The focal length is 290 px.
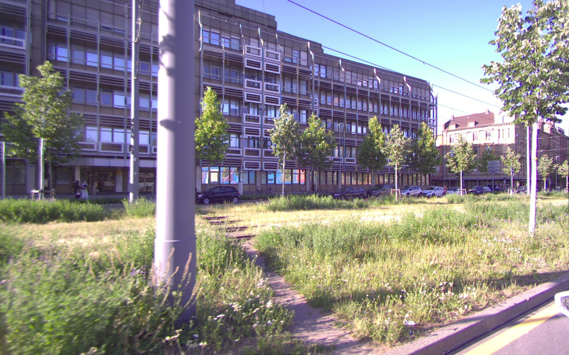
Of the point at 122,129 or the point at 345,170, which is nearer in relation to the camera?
the point at 122,129

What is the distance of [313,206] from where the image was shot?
1492 centimetres

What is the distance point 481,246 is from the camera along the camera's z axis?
603 centimetres

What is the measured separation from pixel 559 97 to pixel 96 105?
35.7 m

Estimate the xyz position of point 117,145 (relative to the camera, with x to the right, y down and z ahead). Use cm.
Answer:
(-1863, -367, 3214)

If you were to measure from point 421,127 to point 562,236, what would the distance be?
40.4 m

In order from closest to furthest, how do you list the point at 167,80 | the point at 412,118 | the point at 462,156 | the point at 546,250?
the point at 167,80 → the point at 546,250 → the point at 462,156 → the point at 412,118

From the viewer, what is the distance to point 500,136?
7205cm

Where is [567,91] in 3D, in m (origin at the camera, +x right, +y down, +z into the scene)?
(6.36, -1.91, 6.60)

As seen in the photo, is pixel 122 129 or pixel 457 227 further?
pixel 122 129

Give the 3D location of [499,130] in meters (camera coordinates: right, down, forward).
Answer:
(52.71, -11.73, 72.41)

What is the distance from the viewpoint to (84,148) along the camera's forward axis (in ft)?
101

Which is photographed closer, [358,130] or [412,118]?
[358,130]

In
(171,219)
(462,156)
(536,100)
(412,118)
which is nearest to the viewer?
(536,100)

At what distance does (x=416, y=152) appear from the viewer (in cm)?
4223

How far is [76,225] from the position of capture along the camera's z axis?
7919 mm

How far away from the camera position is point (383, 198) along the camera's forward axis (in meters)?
19.4

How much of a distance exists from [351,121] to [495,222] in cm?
4085

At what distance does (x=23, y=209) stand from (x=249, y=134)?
1173 inches

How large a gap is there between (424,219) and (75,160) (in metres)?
28.7

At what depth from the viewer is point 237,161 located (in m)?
35.9

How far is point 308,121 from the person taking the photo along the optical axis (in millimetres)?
32955

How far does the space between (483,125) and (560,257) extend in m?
84.4
